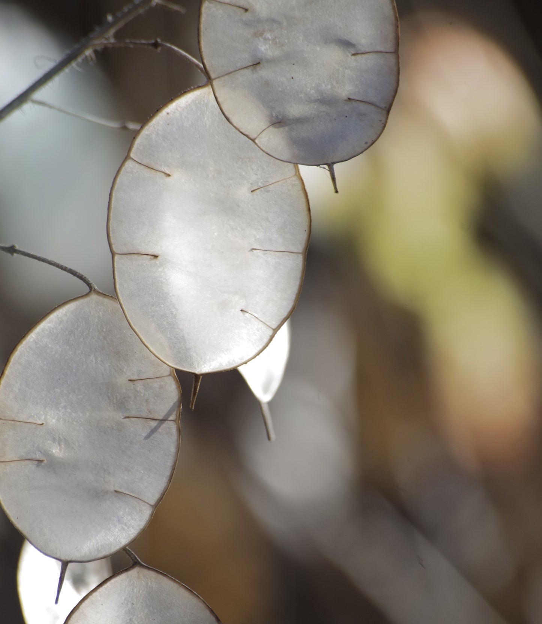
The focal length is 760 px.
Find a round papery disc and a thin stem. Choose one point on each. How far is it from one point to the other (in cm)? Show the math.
Round papery disc: pixel (206, 237), depth ≈ 10.2 cm
Thin stem: pixel (153, 45), depth ≈ 11.7 cm
Offset in the image plane ≈ 3.3 cm
Depth offset = 11.7 - 10.2 = 1.5 cm
Total distance = √(offset in the image plane² + depth offset²) = √(3.3² + 1.5²) = 3.6 cm
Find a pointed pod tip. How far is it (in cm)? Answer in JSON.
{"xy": [61, 579], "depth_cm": 10.1}
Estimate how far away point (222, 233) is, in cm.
10.2
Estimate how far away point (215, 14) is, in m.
0.096
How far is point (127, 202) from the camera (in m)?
0.098
